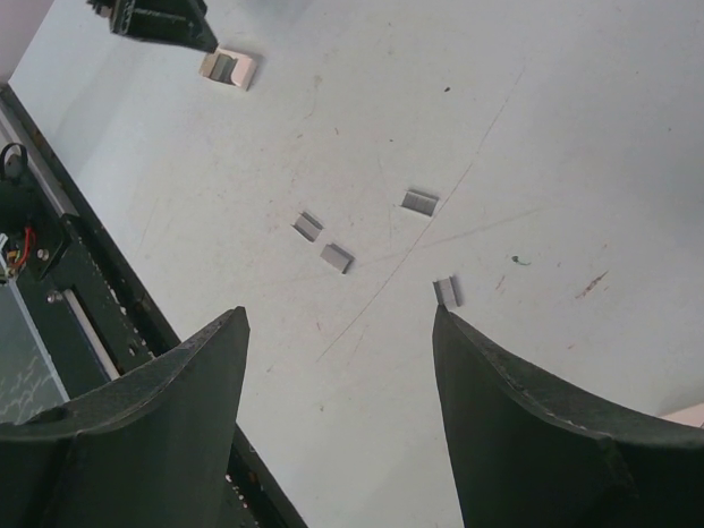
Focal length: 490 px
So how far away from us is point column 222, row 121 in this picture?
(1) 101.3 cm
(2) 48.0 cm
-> (2) 48.0 cm
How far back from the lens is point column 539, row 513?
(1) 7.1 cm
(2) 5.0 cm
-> (1) 7.1 cm
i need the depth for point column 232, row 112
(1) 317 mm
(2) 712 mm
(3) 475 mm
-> (3) 475 mm
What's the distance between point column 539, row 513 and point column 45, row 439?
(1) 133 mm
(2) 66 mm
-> (2) 66 mm
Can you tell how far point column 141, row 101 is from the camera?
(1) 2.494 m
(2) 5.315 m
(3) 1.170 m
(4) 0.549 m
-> (4) 0.549 m
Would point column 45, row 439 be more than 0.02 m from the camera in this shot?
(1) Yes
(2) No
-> (1) Yes
